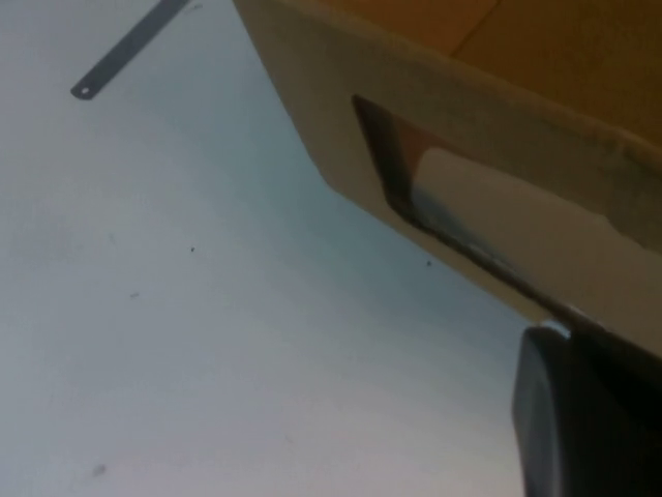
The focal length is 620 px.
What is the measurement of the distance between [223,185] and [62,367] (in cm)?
15.6

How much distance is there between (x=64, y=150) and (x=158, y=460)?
0.843 ft

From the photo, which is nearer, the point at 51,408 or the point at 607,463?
the point at 607,463

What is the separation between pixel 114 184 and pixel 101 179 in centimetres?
1.3

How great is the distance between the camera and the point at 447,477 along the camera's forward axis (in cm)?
31.5

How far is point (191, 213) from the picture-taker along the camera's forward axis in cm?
42.6

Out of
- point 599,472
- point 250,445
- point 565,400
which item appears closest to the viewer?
point 599,472

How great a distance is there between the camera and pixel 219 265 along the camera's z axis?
0.40m

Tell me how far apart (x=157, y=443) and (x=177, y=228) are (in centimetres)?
14.3

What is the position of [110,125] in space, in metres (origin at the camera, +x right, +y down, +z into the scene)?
(-0.164, -0.100, 0.485)

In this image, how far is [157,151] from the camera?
18.19 inches

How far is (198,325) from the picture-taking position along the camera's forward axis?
382mm

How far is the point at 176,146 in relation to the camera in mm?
462

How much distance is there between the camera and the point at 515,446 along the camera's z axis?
1.051ft

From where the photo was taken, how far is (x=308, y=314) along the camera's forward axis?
374 mm

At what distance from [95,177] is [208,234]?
0.11 meters

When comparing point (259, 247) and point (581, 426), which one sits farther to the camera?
point (259, 247)

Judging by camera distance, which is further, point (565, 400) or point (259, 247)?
point (259, 247)

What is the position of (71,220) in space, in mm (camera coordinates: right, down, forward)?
(-176, -25, 441)

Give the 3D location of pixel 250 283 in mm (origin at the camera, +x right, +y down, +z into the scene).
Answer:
(-45, 17, 391)

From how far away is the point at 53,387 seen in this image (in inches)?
14.77

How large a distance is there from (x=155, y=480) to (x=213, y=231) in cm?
15.9

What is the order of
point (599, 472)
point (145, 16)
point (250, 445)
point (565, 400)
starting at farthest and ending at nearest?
1. point (145, 16)
2. point (250, 445)
3. point (565, 400)
4. point (599, 472)
